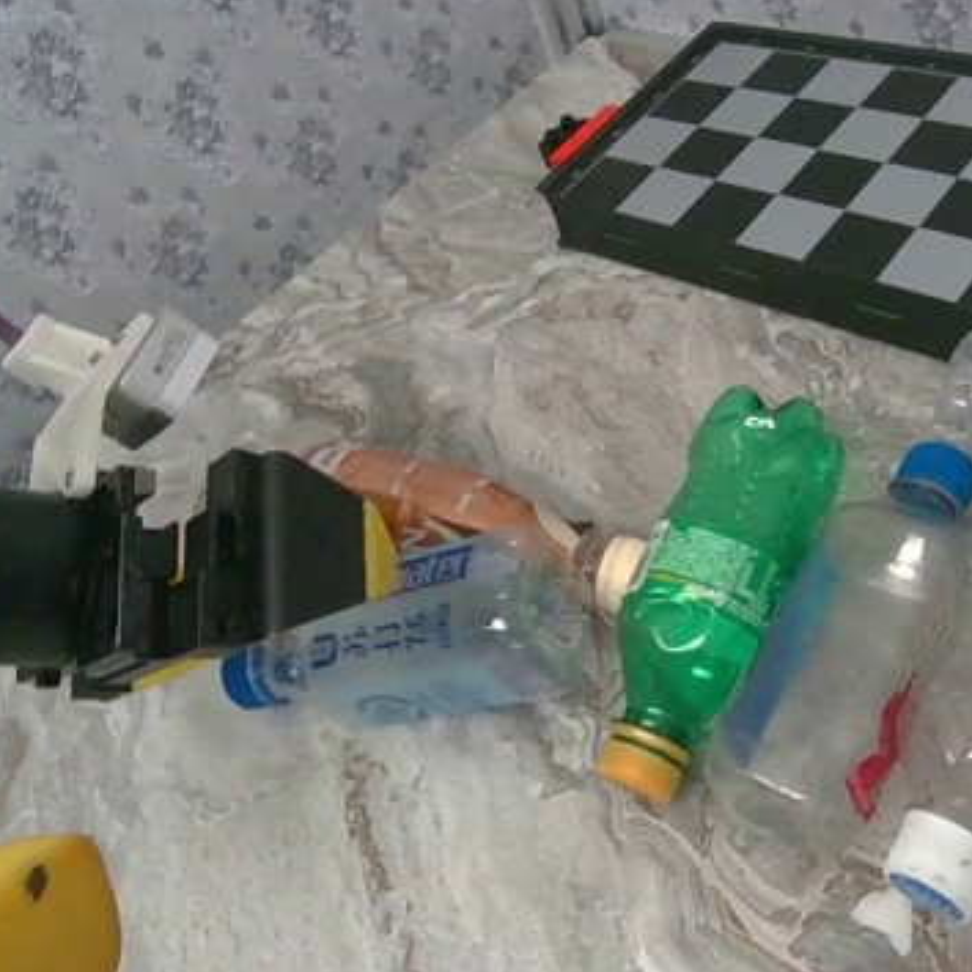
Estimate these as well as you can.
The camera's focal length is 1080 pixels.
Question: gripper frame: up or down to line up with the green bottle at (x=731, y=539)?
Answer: down

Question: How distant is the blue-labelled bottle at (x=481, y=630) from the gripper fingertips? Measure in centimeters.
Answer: 31.1cm

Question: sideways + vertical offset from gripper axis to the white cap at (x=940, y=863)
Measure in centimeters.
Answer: 9.1cm right / 16.7cm down

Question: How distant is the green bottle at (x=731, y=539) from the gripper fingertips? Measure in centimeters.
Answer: 30.3cm

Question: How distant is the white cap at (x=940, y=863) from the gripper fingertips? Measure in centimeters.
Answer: 25.2cm

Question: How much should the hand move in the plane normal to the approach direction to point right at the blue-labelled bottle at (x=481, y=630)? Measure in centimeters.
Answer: 5.5cm left / 15.1cm down

